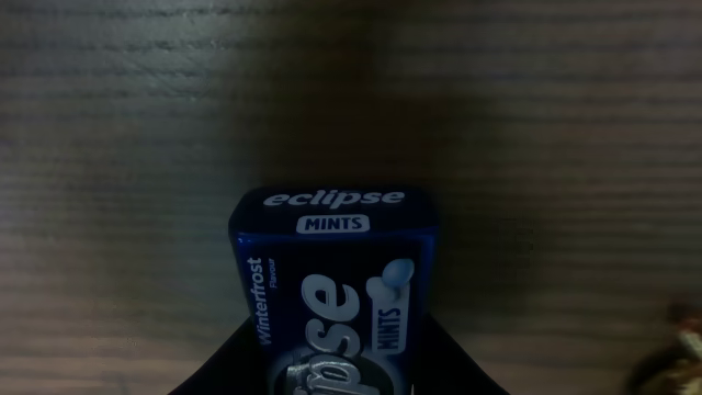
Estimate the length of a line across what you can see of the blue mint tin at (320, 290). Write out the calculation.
Physical span ≈ 3.3 cm
Edge pixels: (245, 290), (427, 290)
Apparent span = 427 − 245 = 182 px
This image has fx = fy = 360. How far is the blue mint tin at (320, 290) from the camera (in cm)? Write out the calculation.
Depth = focal length × physical span ÷ apparent span = 360 × 3.3 ÷ 182 = 6.5 cm
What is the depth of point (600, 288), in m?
0.096
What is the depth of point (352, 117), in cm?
7.6
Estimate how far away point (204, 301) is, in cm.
9.7
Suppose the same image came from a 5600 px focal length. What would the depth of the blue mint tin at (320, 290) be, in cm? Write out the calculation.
Depth = focal length × physical span ÷ apparent span = 5600 × 3.3 ÷ 182 = 101.5 cm
